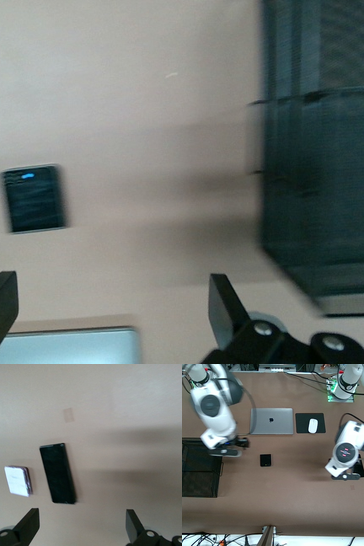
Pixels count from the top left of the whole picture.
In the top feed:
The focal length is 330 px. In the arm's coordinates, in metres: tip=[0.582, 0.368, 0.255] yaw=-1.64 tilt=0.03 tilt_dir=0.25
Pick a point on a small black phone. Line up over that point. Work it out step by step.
Small black phone: at (34, 200)
Spot straight below the gripper: (129, 191)
Gap right in the picture ≈ -0.123 m
Gap up in the picture ≈ -0.011 m
Picture right, in the arm's axes = (cos(yaw), sin(yaw)) = (cos(-1.64), sin(-1.64)) = (-0.069, -0.998)
Picture up, in the arm's axes = (-sin(yaw), cos(yaw)) = (0.998, -0.069)
Move = gap right × picture right + gap up × picture up = -0.123 × (-0.069, -0.998) + (-0.011) × (0.998, -0.069) = (-0.002, 0.124) m
Goal = tip + move = (0.582, 0.368) + (-0.002, 0.124) = (0.580, 0.492) m
Distance to move = √((-0.002)² + 0.124²) = 0.124 m
Lined up to begin with (within 0.02 m)? 0.124 ≥ 0.02, so no
